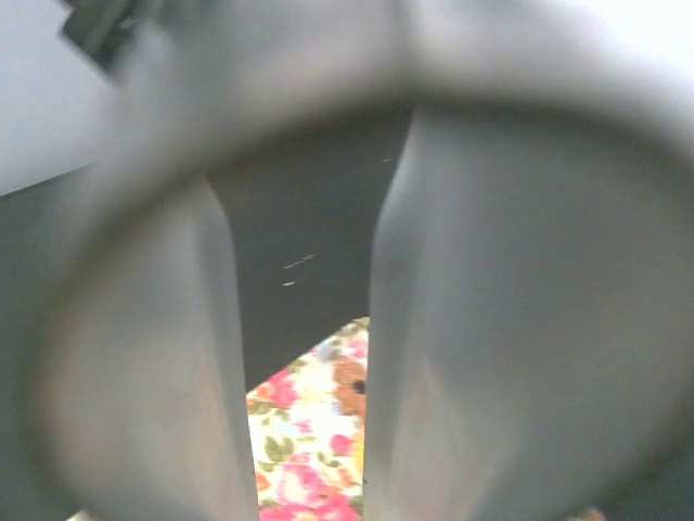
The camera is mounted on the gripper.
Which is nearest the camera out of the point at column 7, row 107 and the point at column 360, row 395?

The point at column 360, row 395

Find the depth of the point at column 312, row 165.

Roughly 550 mm

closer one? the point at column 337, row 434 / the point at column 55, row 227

The point at column 337, row 434

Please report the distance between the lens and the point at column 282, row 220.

Roughly 478 mm

